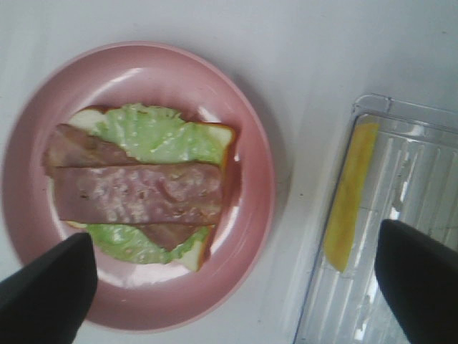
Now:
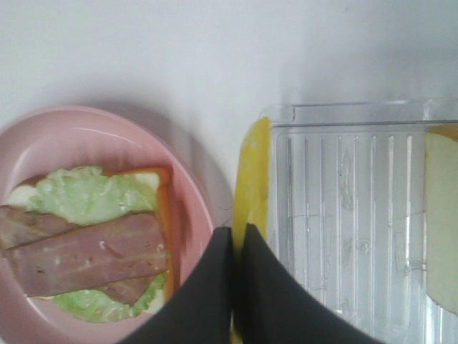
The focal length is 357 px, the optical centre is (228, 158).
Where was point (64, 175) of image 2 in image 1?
[139, 110]
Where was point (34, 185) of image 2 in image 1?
[104, 112]
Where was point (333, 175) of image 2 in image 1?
[391, 175]
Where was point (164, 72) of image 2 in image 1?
[257, 39]
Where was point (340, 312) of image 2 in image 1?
[363, 304]
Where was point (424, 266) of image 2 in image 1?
hidden
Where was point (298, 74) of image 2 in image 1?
[385, 73]
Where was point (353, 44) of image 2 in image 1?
[442, 60]
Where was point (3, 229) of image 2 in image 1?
[56, 147]
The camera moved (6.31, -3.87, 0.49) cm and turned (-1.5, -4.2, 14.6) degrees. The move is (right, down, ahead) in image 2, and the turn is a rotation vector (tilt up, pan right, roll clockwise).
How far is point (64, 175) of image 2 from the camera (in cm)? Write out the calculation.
Same point in image 1: (139, 110)
Lens distortion: small
Without the rotation = (139, 110) rotated by (1.5, 4.2, -14.6) degrees = (156, 122)
Disparity in x = 156 - 64 = 92 px
Pixels from centre = 156 - 228 = -72 px
Depth = (focal length * move right - pixels from centre * move ahead) / disparity = (357 * 6.31 - (-72) * 0.49) / 92 = (2252.67 - (-35.28)) / 92 = 2287.95 / 92 = 24.9 cm
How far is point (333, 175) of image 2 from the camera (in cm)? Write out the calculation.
Same point in image 1: (391, 175)
Lens distortion: small
Without the rotation = (391, 175) rotated by (1.5, 4.2, -14.6) degrees = (421, 120)
Disparity in x = 421 - 333 = 88 px
Pixels from centre = 421 - 228 = 193 px
Depth = (focal length * move right - pixels from centre * move ahead) / disparity = (357 * 6.31 - 193 * 0.49) / 88 = (2252.67 - 94.57) / 88 = 2158.1 / 88 = 24.5 cm
